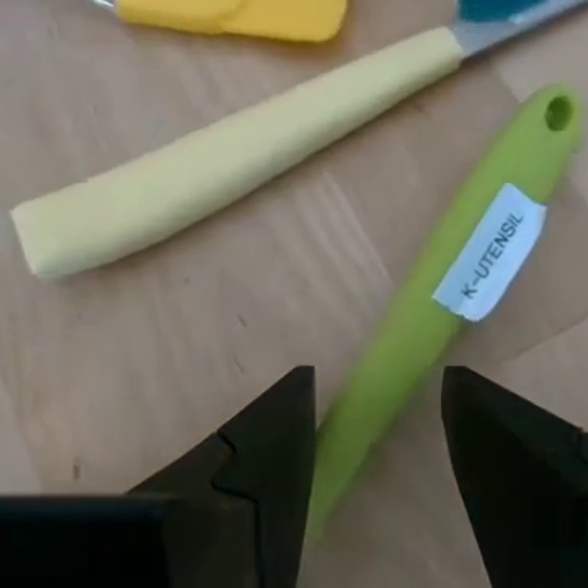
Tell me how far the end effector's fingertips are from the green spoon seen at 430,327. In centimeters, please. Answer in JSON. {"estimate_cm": 1.7}
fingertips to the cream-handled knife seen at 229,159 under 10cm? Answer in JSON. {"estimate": true}
